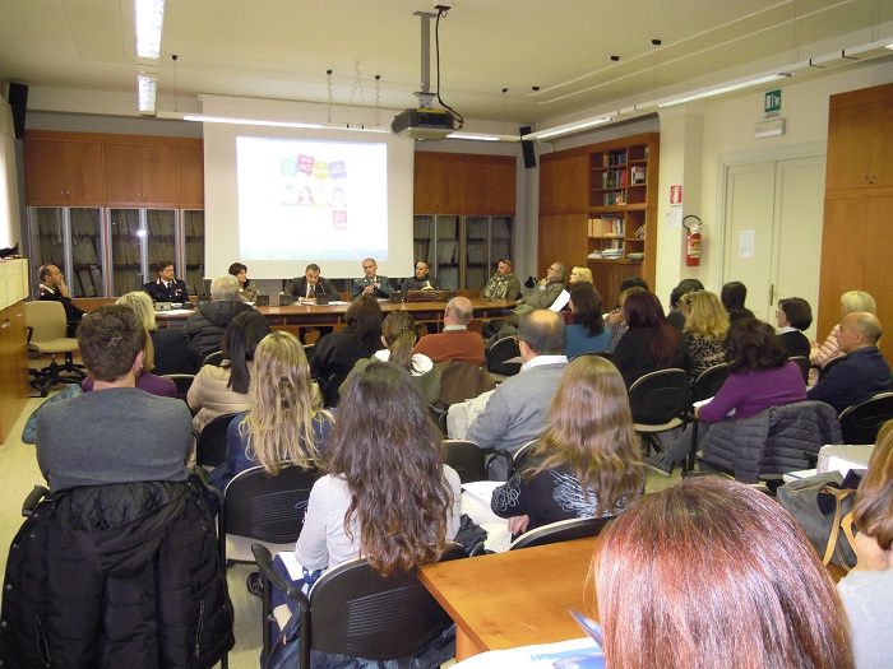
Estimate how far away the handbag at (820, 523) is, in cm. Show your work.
Edges: (824, 472), (825, 565)
True size ≈ 22.7 cm
Apparent size = √((825 − 824)² + (565 − 472)²) = 93 px
Focal length ≈ 720 px
Depth = focal length × true size / apparent size = 720 × 22.7 / 93 = 175.7 cm
